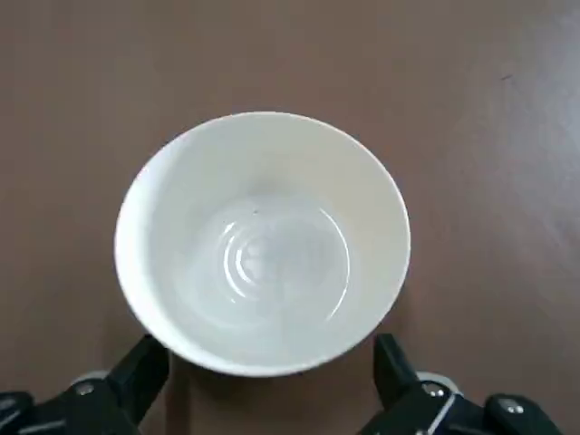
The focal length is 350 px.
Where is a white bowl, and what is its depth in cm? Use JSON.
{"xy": [263, 246], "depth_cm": 18.3}
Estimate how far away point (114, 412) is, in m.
0.081
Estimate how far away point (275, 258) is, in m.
0.181
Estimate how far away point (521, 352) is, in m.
0.170
